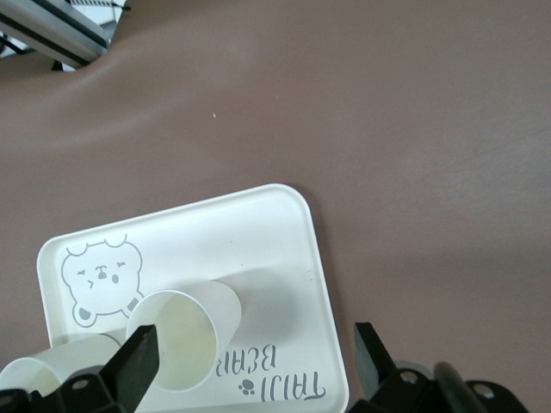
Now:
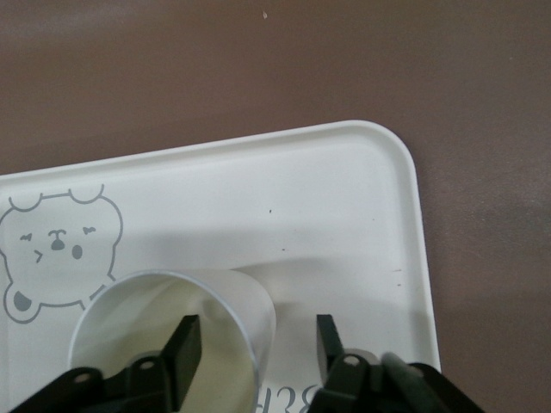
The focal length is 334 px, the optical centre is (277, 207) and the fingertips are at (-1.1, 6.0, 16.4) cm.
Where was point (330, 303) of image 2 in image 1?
[272, 294]
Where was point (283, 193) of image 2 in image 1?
[237, 230]
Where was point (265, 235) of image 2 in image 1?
[230, 256]
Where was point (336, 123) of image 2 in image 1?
[262, 186]
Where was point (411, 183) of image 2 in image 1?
[309, 219]
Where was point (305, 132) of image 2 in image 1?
[244, 193]
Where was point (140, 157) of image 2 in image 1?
[145, 216]
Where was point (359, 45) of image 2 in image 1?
[273, 130]
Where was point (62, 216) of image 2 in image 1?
[102, 256]
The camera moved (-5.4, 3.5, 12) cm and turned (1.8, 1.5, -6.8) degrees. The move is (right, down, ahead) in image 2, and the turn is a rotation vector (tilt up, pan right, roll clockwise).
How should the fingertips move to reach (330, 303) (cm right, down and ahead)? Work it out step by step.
Match in image 1: (272, 294)
Lens distortion: small
With the camera's turn undone = (272, 294) rotated by (-1.8, -1.5, 6.8) degrees = (252, 304)
Parallax in x = 252 - 330 = -78 px
Pixels from centre = 252 - 277 = -25 px
Depth = (focal length * move right - pixels from centre * move ahead) / parallax = (334 * (-5.4) - (-25) * 12) / (-78) = (-1803.6 - (-300)) / (-78) = -1503.6 / (-78) = 19.3 cm
Right of the camera = (x - centre x) * depth / focal length = (330 - 277) * 19.3 / 334 = 3.1 cm
Down from the camera = (y - centre y) * depth / focal length = (303 - 207) * 19.3 / 334 = 5.5 cm
From the fingertips = (right, down, depth) - fingertips = (3.1, 5.5, 19.3) - (-1.1, 6.0, 16.4) = (4.2, -0.5, 2.9) cm
Would closing now pinch that exact spot? no
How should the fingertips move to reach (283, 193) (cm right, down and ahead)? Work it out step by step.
Match in image 1: (237, 230)
Lens distortion: small
With the camera's turn undone = (237, 230) rotated by (-1.8, -1.5, 6.8) degrees = (225, 235)
Parallax in x = 225 - 283 = -58 px
Pixels from centre = 225 - 277 = -52 px
Depth = (focal length * move right - pixels from centre * move ahead) / parallax = (334 * (-5.4) - (-52) * 12) / (-58) = (-1803.6 - (-624)) / (-58) = -1179.6 / (-58) = 20.3 cm
Right of the camera = (x - centre x) * depth / focal length = (283 - 277) * 20.3 / 334 = 0.4 cm
Down from the camera = (y - centre y) * depth / focal length = (193 - 207) * 20.3 / 334 = -0.9 cm
From the fingertips = (right, down, depth) - fingertips = (0.4, -0.9, 20.3) - (-1.1, 6.0, 16.4) = (1.5, -6.9, 3.9) cm
Would closing now pinch that exact spot? no
